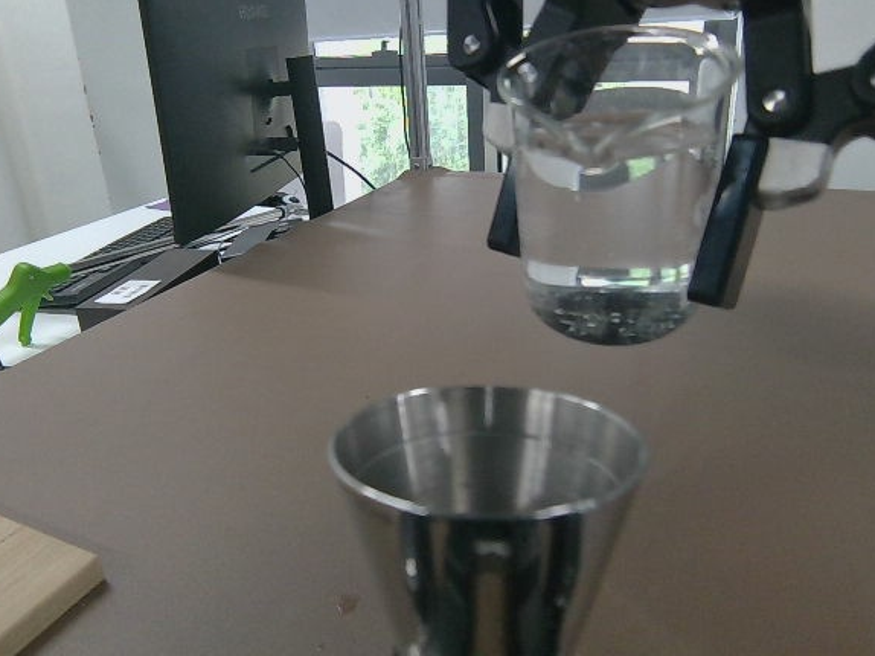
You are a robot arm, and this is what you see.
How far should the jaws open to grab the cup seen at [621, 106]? ~1.8 inches
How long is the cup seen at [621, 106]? ~2.9 inches
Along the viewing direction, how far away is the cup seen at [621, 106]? ~6.1 inches
